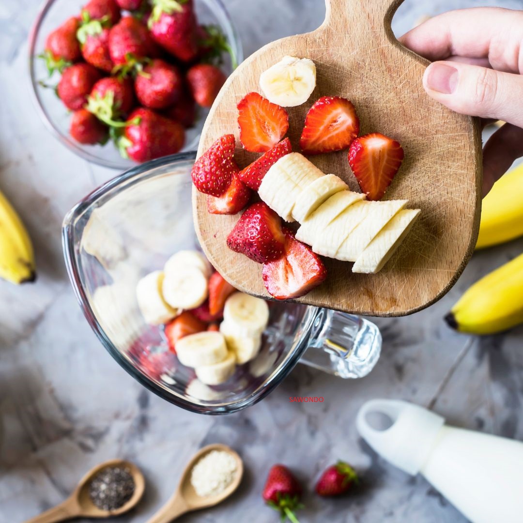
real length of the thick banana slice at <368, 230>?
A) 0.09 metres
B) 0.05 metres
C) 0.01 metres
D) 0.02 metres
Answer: B
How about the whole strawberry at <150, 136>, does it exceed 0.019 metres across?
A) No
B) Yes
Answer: B
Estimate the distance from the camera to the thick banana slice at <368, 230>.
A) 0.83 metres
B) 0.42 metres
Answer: B
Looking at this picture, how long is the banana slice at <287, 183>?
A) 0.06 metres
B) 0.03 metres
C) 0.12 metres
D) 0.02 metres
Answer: B
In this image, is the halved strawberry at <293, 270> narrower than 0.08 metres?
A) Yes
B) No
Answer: A
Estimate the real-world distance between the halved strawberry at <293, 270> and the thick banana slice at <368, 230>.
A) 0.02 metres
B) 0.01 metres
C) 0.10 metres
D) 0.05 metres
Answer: D
